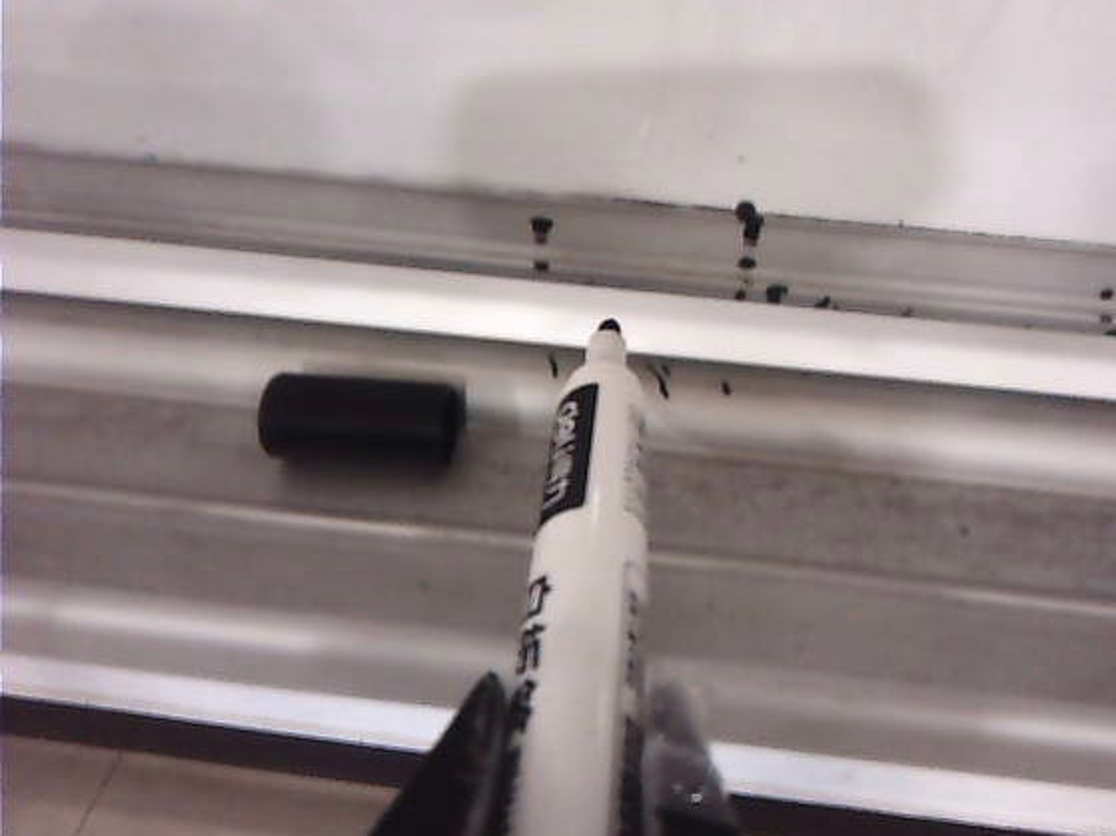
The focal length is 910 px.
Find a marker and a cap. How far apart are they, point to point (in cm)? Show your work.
Marker: pixel (583, 563), depth ≈ 10.9 cm
Cap: pixel (362, 419), depth ≈ 15.9 cm
Gap in the image plane ≈ 4.5 cm
Depth gap = 15.9 − 10.9 = 5.0 cm
Distance = √(gap in the image plane² + depth gap²) = √(4.5² + 5.0²) = 6.7 cm
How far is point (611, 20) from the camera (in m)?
0.14
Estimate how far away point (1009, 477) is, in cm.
16.3
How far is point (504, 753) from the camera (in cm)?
8.6
